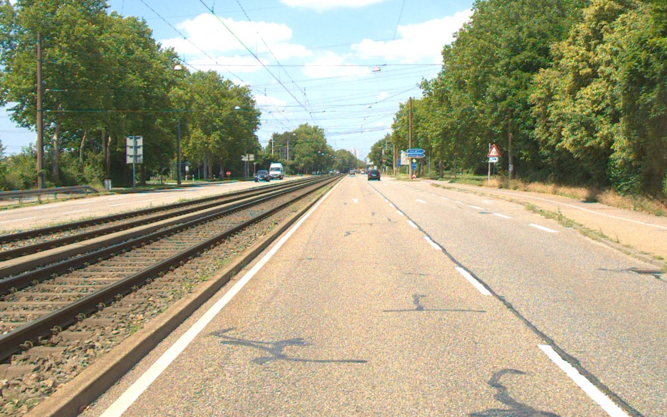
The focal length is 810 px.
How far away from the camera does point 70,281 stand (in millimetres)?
12112

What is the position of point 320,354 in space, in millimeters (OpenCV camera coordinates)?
(-113, 1230, 7261)

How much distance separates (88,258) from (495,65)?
50436mm

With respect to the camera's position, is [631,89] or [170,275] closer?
[170,275]

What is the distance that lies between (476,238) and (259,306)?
35.5 ft

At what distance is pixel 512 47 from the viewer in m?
54.4

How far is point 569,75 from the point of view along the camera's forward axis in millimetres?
42037

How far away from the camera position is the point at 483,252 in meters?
16.4

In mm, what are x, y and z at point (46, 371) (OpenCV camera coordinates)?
(-2241, 1212, 6542)

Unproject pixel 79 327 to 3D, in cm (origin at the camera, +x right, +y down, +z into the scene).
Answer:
(-251, 112, 821)

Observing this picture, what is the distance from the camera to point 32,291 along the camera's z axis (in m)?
11.0

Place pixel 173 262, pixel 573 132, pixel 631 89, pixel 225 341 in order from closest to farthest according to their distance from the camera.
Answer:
pixel 225 341, pixel 173 262, pixel 631 89, pixel 573 132

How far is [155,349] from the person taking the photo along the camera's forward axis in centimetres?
718

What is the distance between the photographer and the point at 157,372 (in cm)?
663

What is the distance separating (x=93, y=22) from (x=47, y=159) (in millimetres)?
11858

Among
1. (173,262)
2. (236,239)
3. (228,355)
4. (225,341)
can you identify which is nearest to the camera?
(228,355)

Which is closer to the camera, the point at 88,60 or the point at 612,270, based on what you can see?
the point at 612,270

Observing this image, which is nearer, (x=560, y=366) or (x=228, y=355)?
(x=560, y=366)

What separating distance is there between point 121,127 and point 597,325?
6779 cm

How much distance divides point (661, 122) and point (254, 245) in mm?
15136

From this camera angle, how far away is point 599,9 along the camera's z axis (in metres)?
36.7

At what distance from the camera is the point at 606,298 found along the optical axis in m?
10.3

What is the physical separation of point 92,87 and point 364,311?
203 ft
